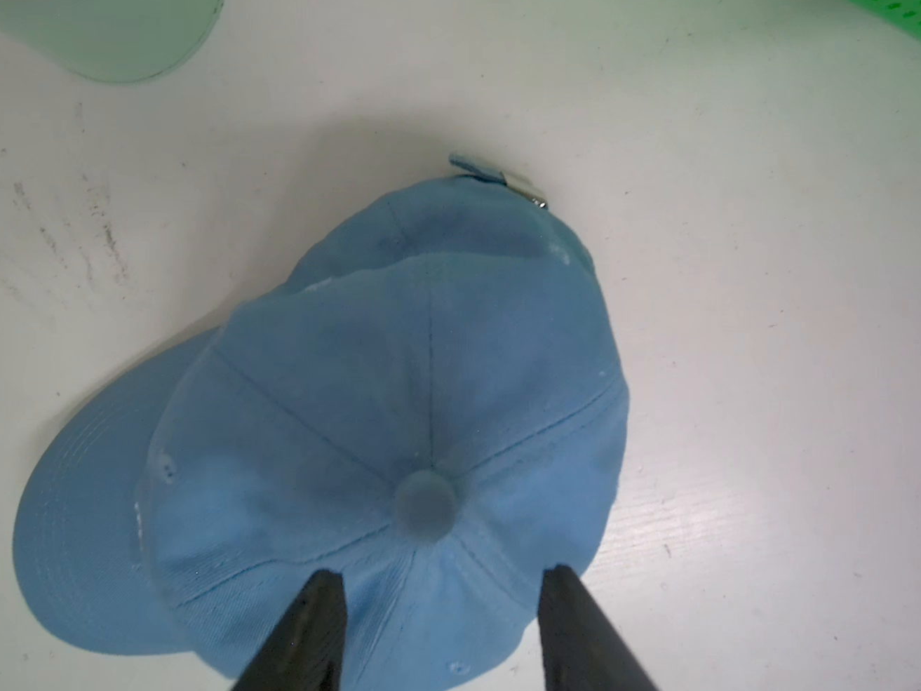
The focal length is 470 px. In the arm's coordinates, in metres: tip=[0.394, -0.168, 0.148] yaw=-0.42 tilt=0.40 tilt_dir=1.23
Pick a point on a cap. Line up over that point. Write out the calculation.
Cap: pixel (385, 434)
Going straight down, the gripper lands at: (447, 540)
Error right in the image ~ -0.016 m
Error up in the image ~ 0.023 m
Image right, in the arm's axes = (cos(yaw), sin(yaw)) = (cos(-0.42), sin(-0.42)) = (0.913, -0.408)
Image up, in the arm's axes = (-sin(yaw), cos(yaw)) = (0.408, 0.913)
Move = error right * image right + error up * image up = -0.016 * (0.913, -0.408) + 0.023 * (0.408, 0.913) = (-0.005, 0.028) m
Target = tip + move = (0.394, -0.168) + (-0.005, 0.028) = (0.389, -0.140) m
Distance to move = sqrt((-0.005)**2 + 0.028**2) = 0.028 m
Already lined up (within 0.02 m)? 0.028 >= 0.02, so no
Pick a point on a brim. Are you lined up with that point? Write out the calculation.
Brim: pixel (85, 586)
Going straight down, the gripper lands at: (447, 540)
Error right in the image ~ -0.188 m
Error up in the image ~ -0.084 m
Image right, in the arm's axes = (cos(yaw), sin(yaw)) = (cos(-0.42), sin(-0.42)) = (0.913, -0.408)
Image up, in the arm's axes = (-sin(yaw), cos(yaw)) = (0.408, 0.913)
Move = error right * image right + error up * image up = -0.188 * (0.913, -0.408) + (-0.084) * (0.408, 0.913) = (-0.206, 0.000) m
Target = tip + move = (0.394, -0.168) + (-0.206, 0.000) = (0.188, -0.168) m
Distance to move = sqrt((-0.206)**2 + 0.000**2) = 0.206 m
Lined up (within 0.02 m)? 0.206 >= 0.02, so no
